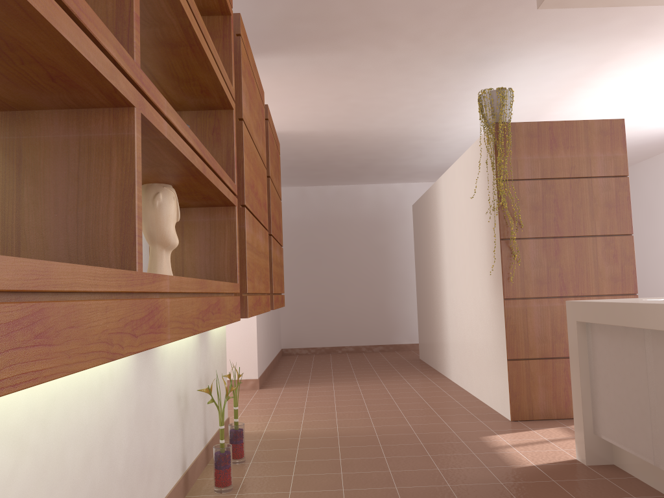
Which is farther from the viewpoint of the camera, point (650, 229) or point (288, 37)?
point (650, 229)

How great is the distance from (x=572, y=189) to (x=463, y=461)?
2.01 metres

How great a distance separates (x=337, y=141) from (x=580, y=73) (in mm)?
2523

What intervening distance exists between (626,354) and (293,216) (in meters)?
6.47

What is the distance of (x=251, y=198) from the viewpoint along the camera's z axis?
2.43 meters

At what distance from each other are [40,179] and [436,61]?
3.61 meters

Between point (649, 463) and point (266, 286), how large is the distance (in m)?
1.90

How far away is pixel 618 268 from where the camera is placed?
3.86m

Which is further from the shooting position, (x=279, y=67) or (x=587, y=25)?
(x=279, y=67)

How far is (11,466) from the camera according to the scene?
120cm

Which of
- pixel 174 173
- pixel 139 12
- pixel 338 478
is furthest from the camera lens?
pixel 338 478

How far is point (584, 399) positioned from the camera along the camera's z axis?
282 cm

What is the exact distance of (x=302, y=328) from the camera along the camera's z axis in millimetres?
8478

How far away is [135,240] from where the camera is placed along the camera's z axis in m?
0.91

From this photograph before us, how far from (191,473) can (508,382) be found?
2.14 m

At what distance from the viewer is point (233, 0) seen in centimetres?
315

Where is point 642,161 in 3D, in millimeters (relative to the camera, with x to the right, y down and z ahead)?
(4180, -1181, 7730)

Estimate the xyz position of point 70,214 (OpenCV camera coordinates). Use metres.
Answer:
(-0.41, -0.05, 0.91)

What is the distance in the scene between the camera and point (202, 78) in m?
1.71

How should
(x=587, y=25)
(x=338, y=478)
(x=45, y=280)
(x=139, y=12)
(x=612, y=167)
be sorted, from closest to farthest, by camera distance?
(x=45, y=280)
(x=139, y=12)
(x=338, y=478)
(x=587, y=25)
(x=612, y=167)

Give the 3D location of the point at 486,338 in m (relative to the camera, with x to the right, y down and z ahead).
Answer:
(1.15, 0.67, 4.29)

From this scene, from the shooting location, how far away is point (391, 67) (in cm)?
417

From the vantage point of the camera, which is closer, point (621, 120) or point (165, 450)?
point (165, 450)
